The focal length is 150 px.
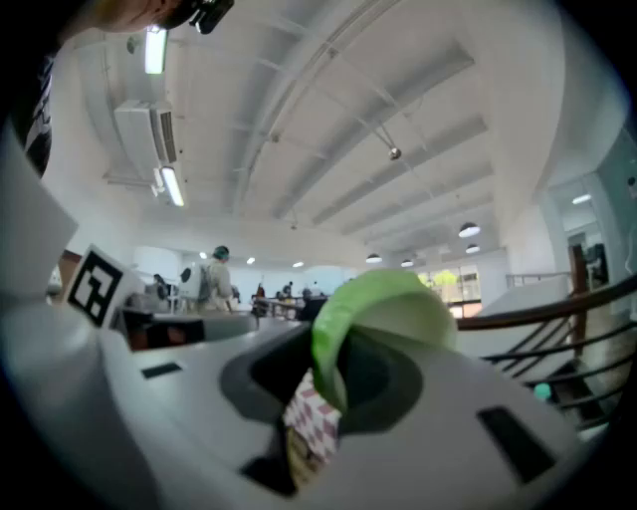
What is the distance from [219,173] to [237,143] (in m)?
0.958

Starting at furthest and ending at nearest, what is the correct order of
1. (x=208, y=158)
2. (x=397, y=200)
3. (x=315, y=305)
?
(x=397, y=200), (x=208, y=158), (x=315, y=305)

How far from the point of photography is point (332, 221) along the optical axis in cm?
550.4

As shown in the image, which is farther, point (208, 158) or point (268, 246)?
point (268, 246)

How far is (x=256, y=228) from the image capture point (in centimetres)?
460.1

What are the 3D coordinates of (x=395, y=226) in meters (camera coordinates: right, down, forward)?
(2.926, -0.975, 5.671)

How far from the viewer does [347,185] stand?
3779 millimetres

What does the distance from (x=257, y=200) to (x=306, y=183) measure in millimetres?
1537

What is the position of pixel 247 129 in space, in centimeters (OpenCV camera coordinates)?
(-116.9, -186.0, 178.9)

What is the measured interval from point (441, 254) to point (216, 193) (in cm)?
853.9

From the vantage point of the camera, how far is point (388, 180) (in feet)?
10.803

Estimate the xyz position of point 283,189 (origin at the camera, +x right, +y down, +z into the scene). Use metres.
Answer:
(-1.028, -1.565, 3.614)

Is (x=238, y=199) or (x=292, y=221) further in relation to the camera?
(x=292, y=221)

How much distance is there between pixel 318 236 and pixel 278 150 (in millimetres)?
3646

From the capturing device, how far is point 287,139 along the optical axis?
7.377ft

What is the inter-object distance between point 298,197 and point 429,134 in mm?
3290

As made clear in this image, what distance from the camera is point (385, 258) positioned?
756.4 cm

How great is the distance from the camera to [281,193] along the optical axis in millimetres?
3762

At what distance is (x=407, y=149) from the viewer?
2.562 m

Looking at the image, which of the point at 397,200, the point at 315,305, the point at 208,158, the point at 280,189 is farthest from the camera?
the point at 397,200

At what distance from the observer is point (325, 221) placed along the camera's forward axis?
5360 millimetres

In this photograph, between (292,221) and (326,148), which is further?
(292,221)

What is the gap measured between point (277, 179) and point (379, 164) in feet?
7.879
